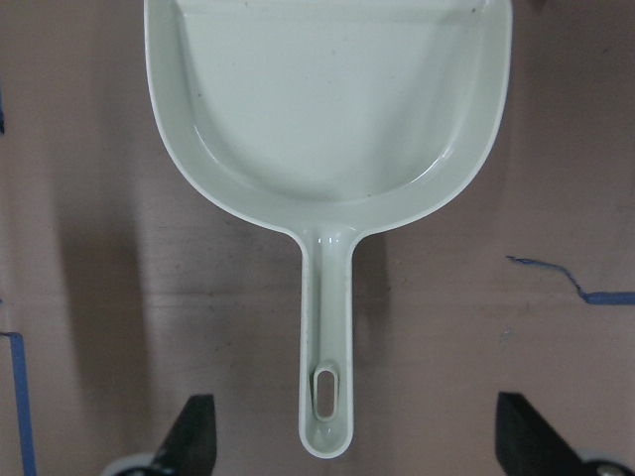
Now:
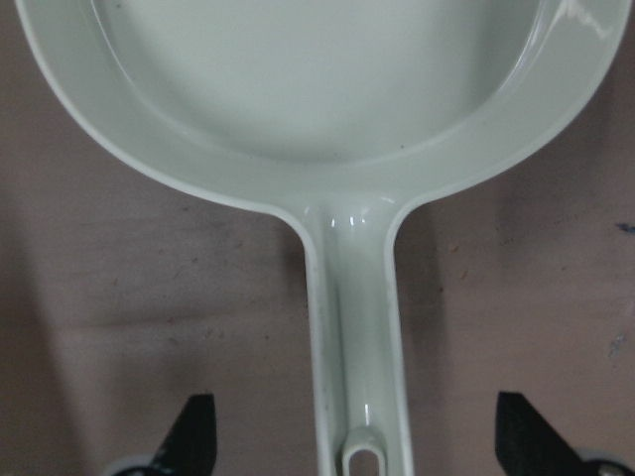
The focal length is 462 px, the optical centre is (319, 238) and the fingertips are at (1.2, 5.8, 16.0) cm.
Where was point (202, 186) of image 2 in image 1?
[241, 211]
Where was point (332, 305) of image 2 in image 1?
[315, 288]
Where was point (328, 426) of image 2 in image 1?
[307, 356]
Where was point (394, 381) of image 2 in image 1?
[346, 334]
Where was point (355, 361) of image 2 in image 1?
[326, 322]
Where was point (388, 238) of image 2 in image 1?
[349, 252]
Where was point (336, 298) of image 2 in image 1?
[318, 285]
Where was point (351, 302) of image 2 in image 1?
[326, 288]
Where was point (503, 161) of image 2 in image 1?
[427, 209]
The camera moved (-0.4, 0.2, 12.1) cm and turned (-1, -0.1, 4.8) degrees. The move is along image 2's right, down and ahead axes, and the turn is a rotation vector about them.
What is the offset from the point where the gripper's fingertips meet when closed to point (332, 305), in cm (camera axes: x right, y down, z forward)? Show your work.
Match in image 1: (315, 288)
Lens distortion: small
Without the rotation = (315, 288) rotated by (1, 0.1, -4.8) degrees = (320, 280)
Disparity in y = 280 - 305 = -25 px
Pixels from centre = 280 - 238 = 42 px
Depth = (focal length × move down - pixels from centre × move ahead) / disparity = (462 × 0.2 - 42 × 12.1) / (-25) = (92.4 - 508.2) / (-25) = -415.8 / (-25) = 16.6 cm
Right of the camera = (x - centre x) × depth / focal length = (332 - 319) × 16.6 / 462 = 0.5 cm
Down from the camera = (y - centre y) × depth / focal length = (305 - 238) × 16.6 / 462 = 2.4 cm
From the fingertips = (right, down, depth) - fingertips = (0.5, 2.4, 16.6) - (1.2, 5.8, 16.0) = (-0.7, -3.4, 0.6) cm
Between the fingers? no
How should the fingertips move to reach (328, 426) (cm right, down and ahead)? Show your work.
Match in image 1: (307, 356)
Lens distortion: small
Without the rotation = (307, 356) rotated by (1, 0.1, -4.8) degrees = (317, 348)
Disparity in y = 348 - 426 = -78 px
Pixels from centre = 348 - 238 = 110 px
Depth = (focal length × move down - pixels from centre × move ahead) / disparity = (462 × 0.2 - 110 × 12.1) / (-78) = (92.4 - 1331) / (-78) = -1238.6 / (-78) = 15.9 cm
Right of the camera = (x - centre x) × depth / focal length = (328 - 319) × 15.9 / 462 = 0.3 cm
Down from the camera = (y - centre y) × depth / focal length = (426 - 238) × 15.9 / 462 = 6.5 cm
From the fingertips = (right, down, depth) - fingertips = (0.3, 6.5, 15.9) - (1.2, 5.8, 16.0) = (-0.9, 0.7, -0.1) cm
Between the fingers? yes
